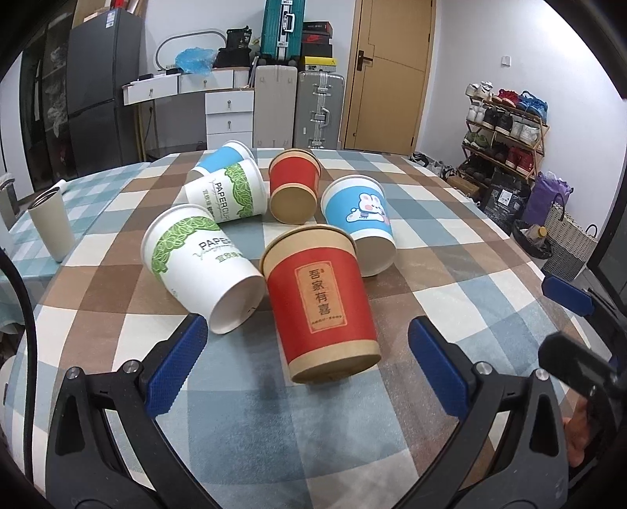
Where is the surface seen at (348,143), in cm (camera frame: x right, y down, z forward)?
(45.8, -121.3, 253.6)

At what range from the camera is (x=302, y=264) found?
14.5 cm

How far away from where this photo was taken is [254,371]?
15.1 cm

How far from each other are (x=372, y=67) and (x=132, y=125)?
2.540m

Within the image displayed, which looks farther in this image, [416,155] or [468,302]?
[416,155]

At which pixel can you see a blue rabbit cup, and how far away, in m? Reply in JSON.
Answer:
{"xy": [362, 224], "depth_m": 0.214}

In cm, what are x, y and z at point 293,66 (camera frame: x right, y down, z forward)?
(-11.5, -139.9, 145.0)

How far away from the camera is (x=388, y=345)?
0.585 ft

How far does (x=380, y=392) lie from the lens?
145mm

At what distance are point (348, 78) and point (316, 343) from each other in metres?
2.758

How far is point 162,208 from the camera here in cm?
30.9

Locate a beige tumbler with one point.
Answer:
[51,223]

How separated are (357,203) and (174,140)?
2.392m

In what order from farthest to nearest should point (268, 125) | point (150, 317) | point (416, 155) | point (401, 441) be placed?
point (416, 155) → point (268, 125) → point (150, 317) → point (401, 441)

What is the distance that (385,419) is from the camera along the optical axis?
0.420 feet

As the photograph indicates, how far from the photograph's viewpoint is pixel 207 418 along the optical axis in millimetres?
118

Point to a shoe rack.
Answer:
(505, 129)

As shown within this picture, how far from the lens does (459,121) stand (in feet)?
6.700

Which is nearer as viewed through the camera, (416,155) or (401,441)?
(401,441)

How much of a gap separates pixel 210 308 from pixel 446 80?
338.0 centimetres

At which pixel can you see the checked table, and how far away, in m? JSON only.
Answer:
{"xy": [314, 423], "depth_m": 0.126}
